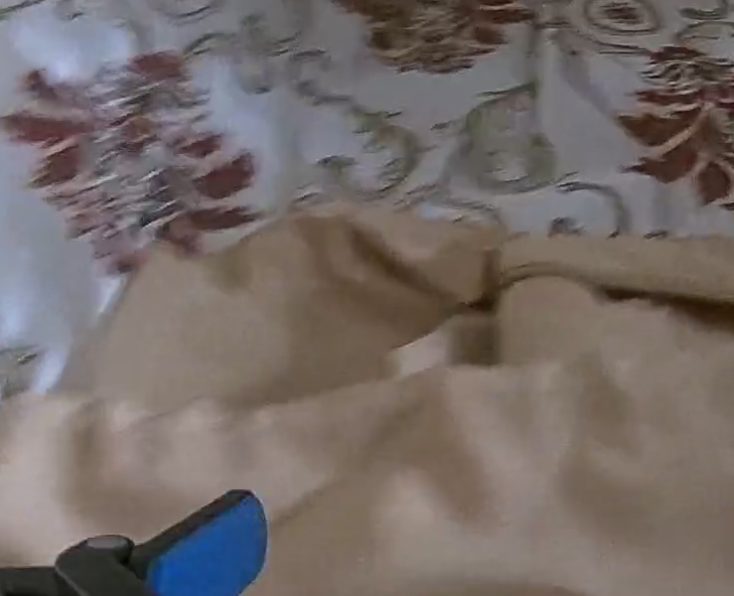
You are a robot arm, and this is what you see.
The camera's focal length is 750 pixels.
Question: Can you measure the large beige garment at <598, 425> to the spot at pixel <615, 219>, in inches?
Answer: 7.9 in

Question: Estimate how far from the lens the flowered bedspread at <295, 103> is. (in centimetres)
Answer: 49.2 cm

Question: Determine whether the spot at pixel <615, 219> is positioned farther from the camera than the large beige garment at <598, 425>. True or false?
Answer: true

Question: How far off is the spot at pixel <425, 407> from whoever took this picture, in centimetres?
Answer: 22.1 cm

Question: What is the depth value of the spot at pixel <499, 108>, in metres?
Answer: 0.463 m

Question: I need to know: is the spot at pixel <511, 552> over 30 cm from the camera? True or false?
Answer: false

